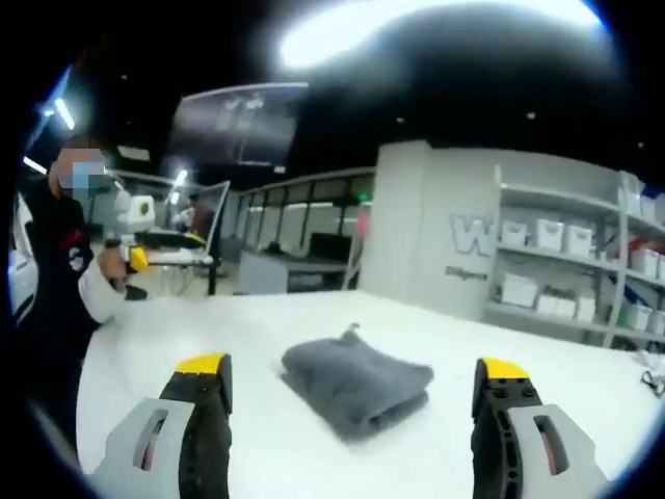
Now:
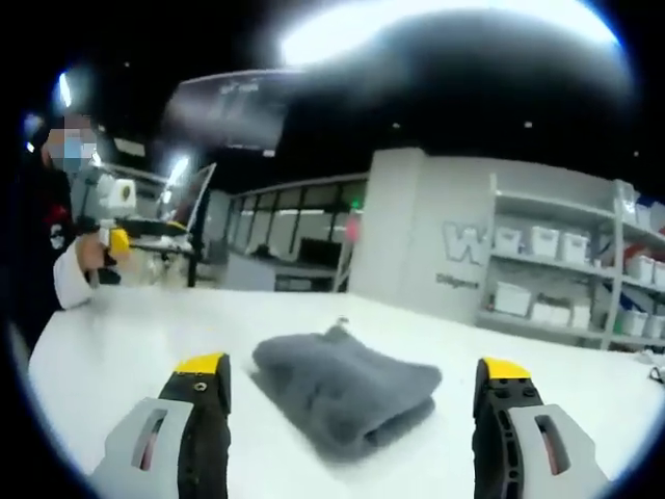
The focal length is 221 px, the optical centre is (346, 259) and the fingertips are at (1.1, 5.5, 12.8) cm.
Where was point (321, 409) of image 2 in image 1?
[340, 401]
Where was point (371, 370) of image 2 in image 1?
[376, 369]
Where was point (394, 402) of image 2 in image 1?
[393, 395]
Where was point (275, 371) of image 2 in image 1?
[303, 373]
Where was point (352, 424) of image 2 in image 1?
[361, 411]
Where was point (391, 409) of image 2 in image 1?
[391, 400]
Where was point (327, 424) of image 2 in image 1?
[345, 412]
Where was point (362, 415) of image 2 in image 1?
[368, 404]
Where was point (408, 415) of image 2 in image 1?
[405, 405]
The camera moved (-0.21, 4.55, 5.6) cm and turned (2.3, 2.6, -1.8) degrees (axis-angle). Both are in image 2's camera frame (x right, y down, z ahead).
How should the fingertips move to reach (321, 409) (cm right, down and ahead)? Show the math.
Same point in image 1: (340, 401)
Lens distortion: too large to triangulate
Estimated depth ≈ 15.8 cm
Right of the camera ≈ -2.1 cm
Down from the camera ≈ 13.1 cm
From the fingertips = (right, down, depth) − fingertips = (-2.1, 13.1, 15.8) − (1.1, 5.5, 12.8) = (-3.2, 7.6, 3.0) cm
Between the fingers? no
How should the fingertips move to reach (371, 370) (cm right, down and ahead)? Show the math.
Same point in image 1: (376, 369)
Lens distortion: too large to triangulate
Estimated depth ≈ 20.5 cm
Right of the camera ≈ 2.6 cm
Down from the camera ≈ 11.4 cm
From the fingertips = (right, down, depth) − fingertips = (2.6, 11.4, 20.5) − (1.1, 5.5, 12.8) = (1.5, 5.9, 7.7) cm
Between the fingers? no
